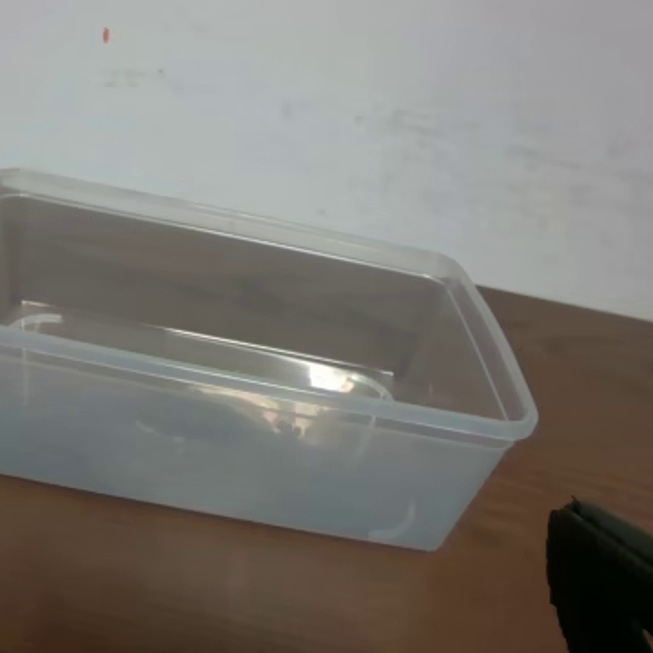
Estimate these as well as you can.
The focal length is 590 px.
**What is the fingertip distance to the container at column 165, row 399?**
~6.6 inches

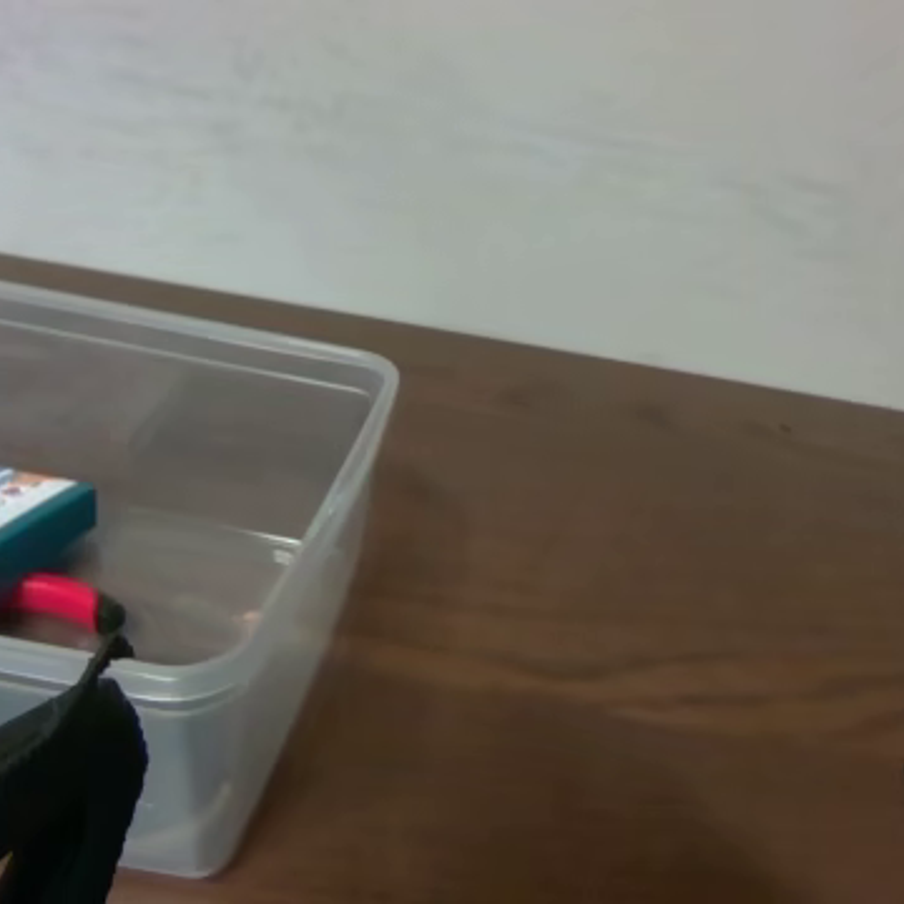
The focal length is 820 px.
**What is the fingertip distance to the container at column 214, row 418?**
~11.5 inches

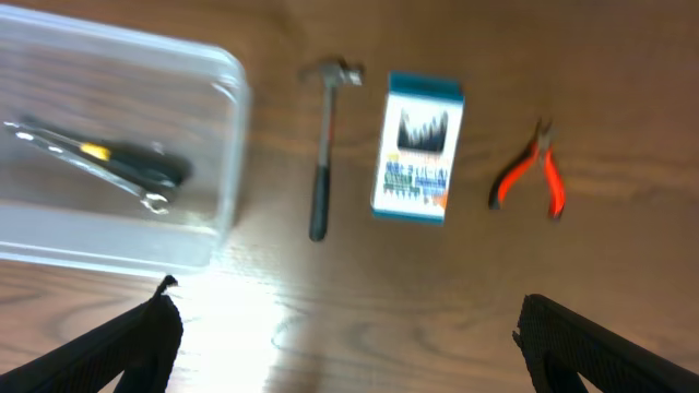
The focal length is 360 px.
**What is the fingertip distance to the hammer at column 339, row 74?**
~11.7 inches

